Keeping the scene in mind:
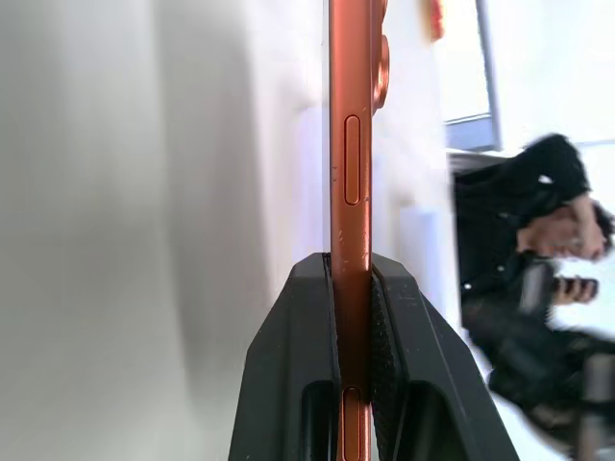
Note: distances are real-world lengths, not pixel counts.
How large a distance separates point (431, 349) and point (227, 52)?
0.461 feet

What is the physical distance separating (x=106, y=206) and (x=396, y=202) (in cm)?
29.1

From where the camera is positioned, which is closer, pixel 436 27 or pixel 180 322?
pixel 180 322

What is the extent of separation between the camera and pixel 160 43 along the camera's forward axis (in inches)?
4.85

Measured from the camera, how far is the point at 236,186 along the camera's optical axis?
0.156m

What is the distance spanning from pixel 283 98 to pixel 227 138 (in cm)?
5.2

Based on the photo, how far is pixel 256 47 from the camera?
17.0 centimetres

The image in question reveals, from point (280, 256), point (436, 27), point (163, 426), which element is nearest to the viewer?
point (163, 426)

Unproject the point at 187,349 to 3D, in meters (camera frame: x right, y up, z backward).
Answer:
(-0.040, -0.039, -0.127)

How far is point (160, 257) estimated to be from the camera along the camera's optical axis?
0.119 m

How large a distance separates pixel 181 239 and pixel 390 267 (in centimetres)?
7.5

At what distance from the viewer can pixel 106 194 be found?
0.104m

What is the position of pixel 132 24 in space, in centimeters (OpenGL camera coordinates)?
(-5.3, 6.3, -11.4)

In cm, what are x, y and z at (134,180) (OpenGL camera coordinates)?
(-5.2, 1.5, -11.2)

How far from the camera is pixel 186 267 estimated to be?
129 millimetres

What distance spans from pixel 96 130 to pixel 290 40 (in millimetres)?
127

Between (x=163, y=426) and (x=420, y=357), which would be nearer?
(x=420, y=357)

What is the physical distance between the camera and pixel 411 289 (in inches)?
2.94

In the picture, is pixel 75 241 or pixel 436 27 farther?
pixel 436 27

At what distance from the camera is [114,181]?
0.349 feet

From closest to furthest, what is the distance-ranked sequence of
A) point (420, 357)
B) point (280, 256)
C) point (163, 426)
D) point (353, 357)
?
point (420, 357) < point (353, 357) < point (163, 426) < point (280, 256)

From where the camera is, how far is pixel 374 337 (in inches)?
3.07
